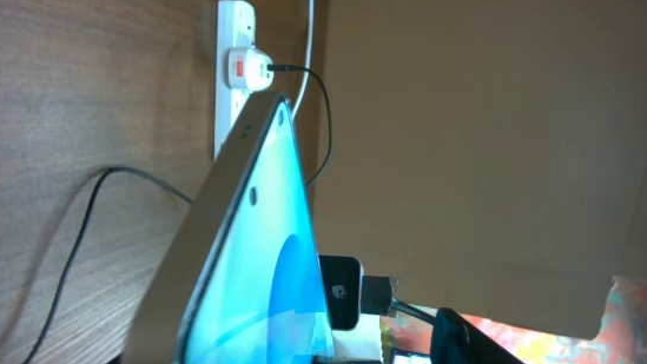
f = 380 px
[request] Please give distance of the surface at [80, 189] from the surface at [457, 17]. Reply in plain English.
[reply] The vector from the surface at [80, 189] to the surface at [457, 17] has a length of 71.9 cm.
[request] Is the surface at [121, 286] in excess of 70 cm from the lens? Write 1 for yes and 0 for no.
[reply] 0
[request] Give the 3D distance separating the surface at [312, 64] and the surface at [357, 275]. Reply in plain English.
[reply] The surface at [312, 64] and the surface at [357, 275] sit about 63.7 cm from each other.
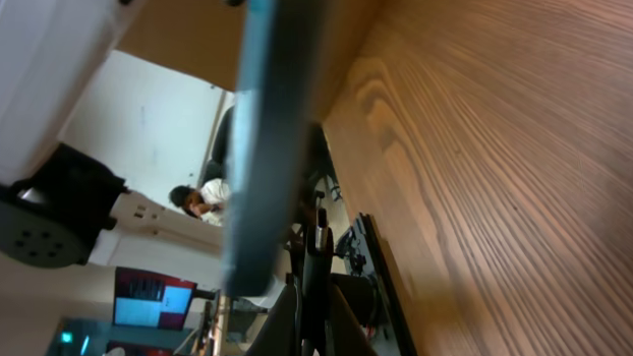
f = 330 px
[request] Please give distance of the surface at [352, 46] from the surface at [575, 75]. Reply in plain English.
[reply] The vector from the surface at [352, 46] to the surface at [575, 75] has a length of 54.6 cm.
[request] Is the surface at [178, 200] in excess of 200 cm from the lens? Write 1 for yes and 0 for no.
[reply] 1
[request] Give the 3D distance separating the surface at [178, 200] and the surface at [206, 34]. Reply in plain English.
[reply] The surface at [178, 200] and the surface at [206, 34] sit about 261.2 cm from each other.
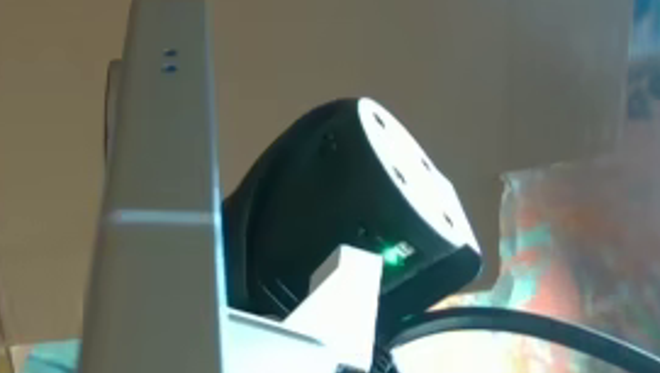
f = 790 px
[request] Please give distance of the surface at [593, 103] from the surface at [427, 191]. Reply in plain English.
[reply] The vector from the surface at [593, 103] to the surface at [427, 191] has a length of 80.9 cm.
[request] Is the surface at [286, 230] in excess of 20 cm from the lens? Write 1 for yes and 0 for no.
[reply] 1
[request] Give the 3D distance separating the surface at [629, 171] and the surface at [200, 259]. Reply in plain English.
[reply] The surface at [629, 171] and the surface at [200, 259] sit about 295.2 cm from each other.
